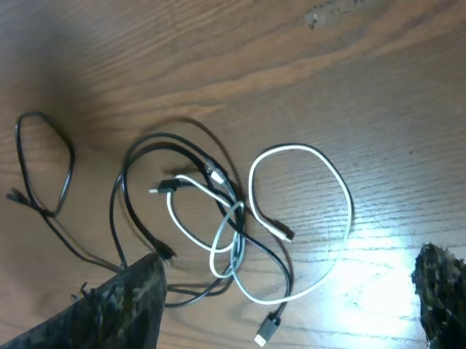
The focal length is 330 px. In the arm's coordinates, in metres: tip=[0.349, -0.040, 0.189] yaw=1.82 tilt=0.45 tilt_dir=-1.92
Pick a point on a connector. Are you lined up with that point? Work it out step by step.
Connector: at (271, 322)
Spot straight below the gripper: (373, 165)
Offset right in the picture ≈ -0.096 m
Offset up in the picture ≈ -0.178 m
Picture right, in the arm's axes = (cos(yaw), sin(yaw)) = (cos(1.82), sin(1.82)) = (-0.247, 0.969)
Picture up, in the arm's axes = (-sin(yaw), cos(yaw)) = (-0.969, -0.247)
Move = offset right · picture right + offset up · picture up = -0.096 · (-0.247, 0.969) + (-0.178) · (-0.969, -0.247) = (0.196, -0.049) m
Goal = tip + move = (0.349, -0.040) + (0.196, -0.049) = (0.545, -0.089) m
Distance to move = √(0.196² + (-0.049)²) = 0.202 m
Lined up (within 0.02 m)? 0.202 ≥ 0.02, so no
